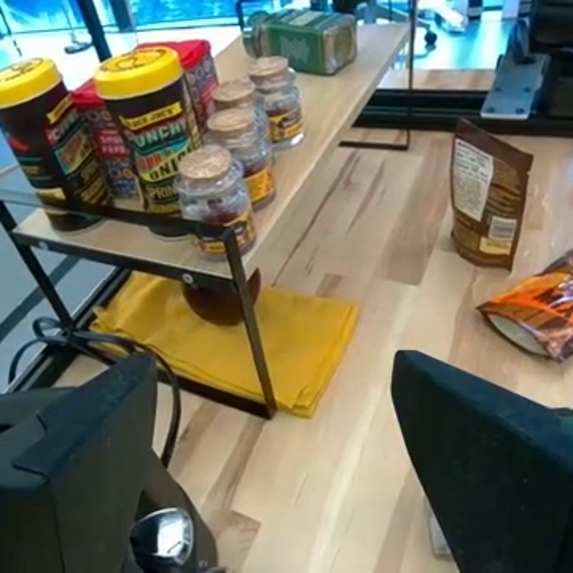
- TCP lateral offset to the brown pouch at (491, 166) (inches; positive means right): +8
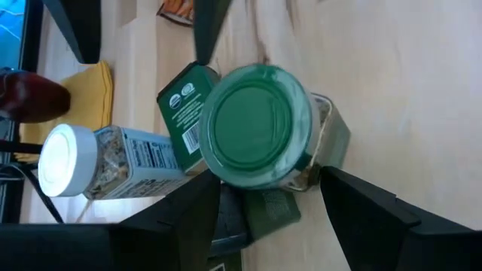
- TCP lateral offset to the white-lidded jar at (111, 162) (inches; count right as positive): -4
